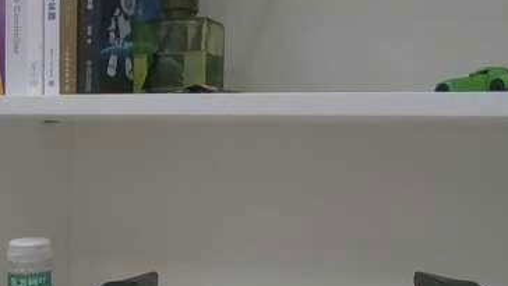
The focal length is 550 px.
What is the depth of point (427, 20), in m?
0.62
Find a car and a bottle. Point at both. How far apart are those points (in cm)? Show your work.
Car: at (497, 78), depth: about 42.9 cm
Bottle: at (180, 48), depth: about 57.3 cm
Gap in the image plane: about 27.4 cm
Depth gap = 57.3 - 42.9 = 14.4 cm
Distance = sqrt(gap in the image plane^2 + depth gap^2) = sqrt(27.4^2 + 14.4^2) = 31.0 cm
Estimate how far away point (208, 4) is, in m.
0.70
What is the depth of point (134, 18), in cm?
58.9
